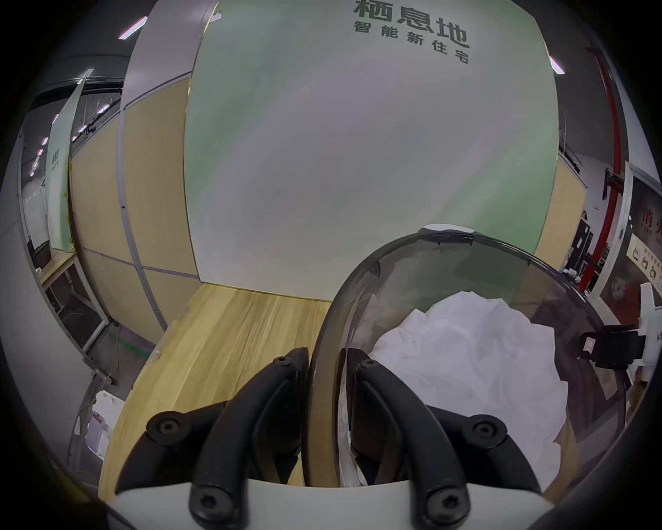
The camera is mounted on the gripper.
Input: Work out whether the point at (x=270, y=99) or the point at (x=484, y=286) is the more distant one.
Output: point at (x=270, y=99)
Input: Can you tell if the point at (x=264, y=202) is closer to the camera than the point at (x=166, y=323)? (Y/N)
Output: Y
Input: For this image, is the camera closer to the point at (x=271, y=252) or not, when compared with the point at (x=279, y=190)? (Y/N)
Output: N
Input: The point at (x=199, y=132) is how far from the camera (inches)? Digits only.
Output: 13.8
